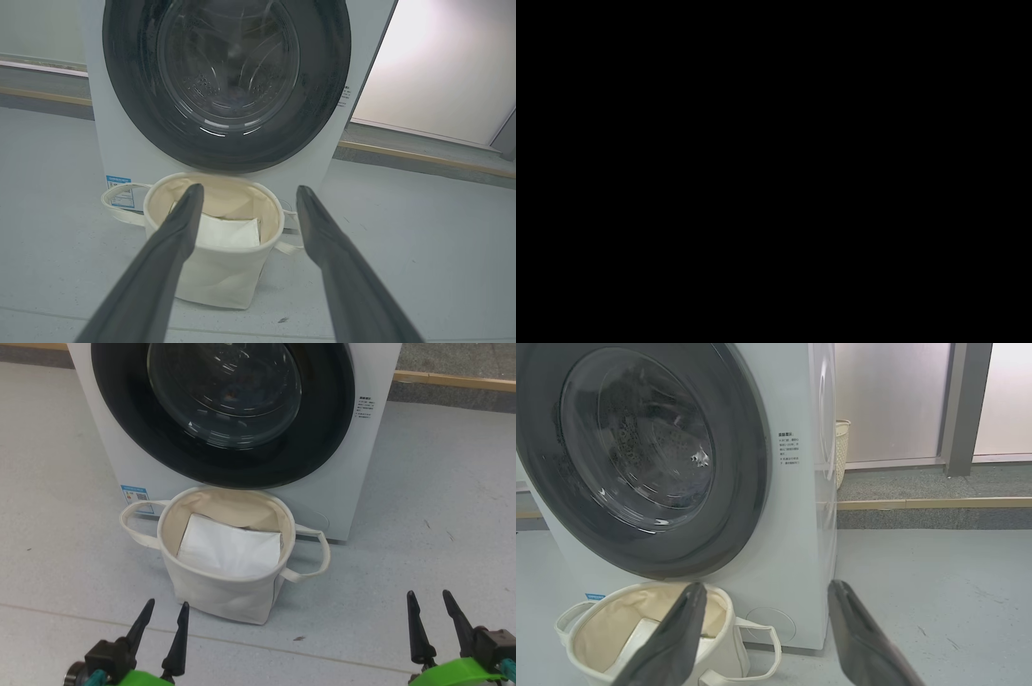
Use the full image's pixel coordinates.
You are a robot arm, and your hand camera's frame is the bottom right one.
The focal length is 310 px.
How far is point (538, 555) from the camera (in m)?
1.400
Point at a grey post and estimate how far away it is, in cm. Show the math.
Pixel: (959, 398)
Endpoints: (947, 396), (982, 400)
Apparent span = sqrt((982 - 947)^2 + (400 - 396)^2) = 35 px
Actual span ≈ 11.9 cm
Depth = focal length * actual span / apparent span = 310 * 11.9 / 35 = 105.4 cm
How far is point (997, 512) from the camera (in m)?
1.034
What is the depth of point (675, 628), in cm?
8.5
